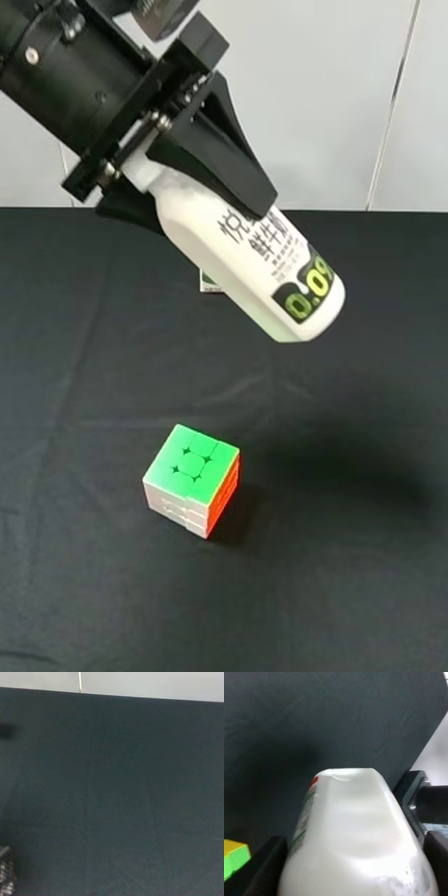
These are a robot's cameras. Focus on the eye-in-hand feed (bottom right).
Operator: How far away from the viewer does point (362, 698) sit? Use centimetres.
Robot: 48.4 centimetres
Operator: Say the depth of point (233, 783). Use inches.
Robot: 12.6 inches
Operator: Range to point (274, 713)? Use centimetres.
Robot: 35.8 centimetres
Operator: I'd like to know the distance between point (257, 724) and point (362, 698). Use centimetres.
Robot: 21.2 centimetres
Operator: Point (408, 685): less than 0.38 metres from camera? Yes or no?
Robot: no
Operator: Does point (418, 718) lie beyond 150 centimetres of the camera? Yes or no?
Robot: no
